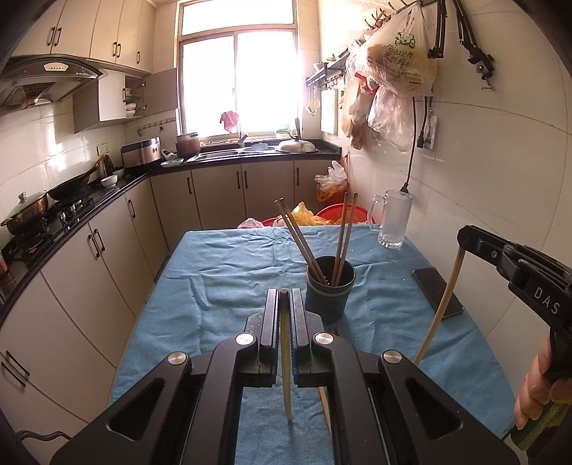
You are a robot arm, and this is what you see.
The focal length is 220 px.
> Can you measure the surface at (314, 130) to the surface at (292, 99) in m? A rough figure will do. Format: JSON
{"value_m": 0.40}
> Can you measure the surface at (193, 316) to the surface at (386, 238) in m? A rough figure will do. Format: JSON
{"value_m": 0.54}
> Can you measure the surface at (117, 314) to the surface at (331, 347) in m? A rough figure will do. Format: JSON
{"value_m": 1.35}
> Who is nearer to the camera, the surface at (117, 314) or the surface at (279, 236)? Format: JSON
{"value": "surface at (279, 236)"}
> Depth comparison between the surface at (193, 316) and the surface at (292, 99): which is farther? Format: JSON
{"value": "surface at (292, 99)"}
